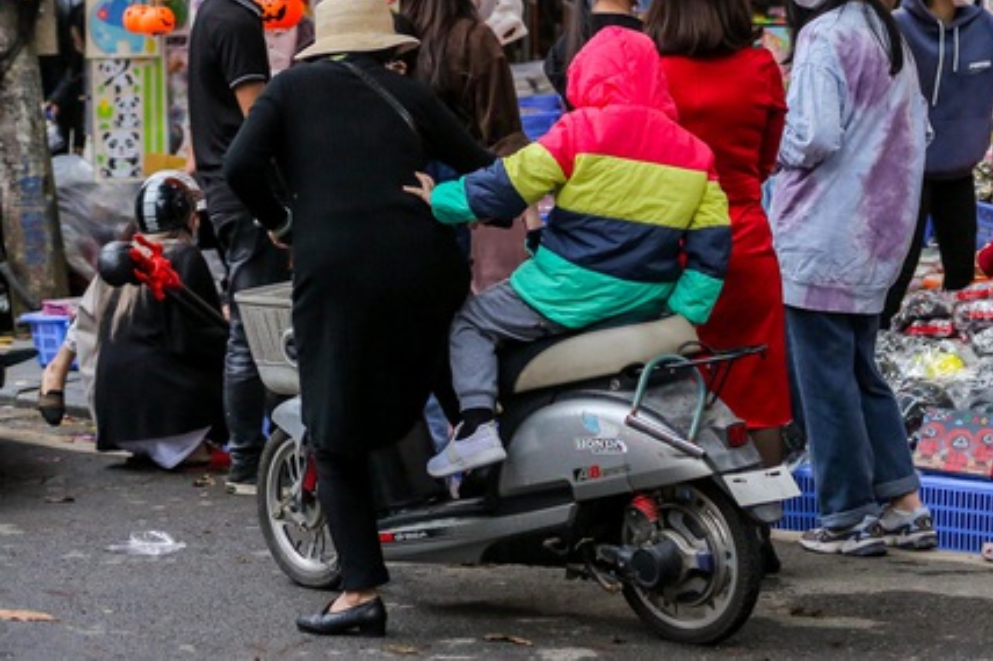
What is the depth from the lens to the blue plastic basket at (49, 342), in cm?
2173.4
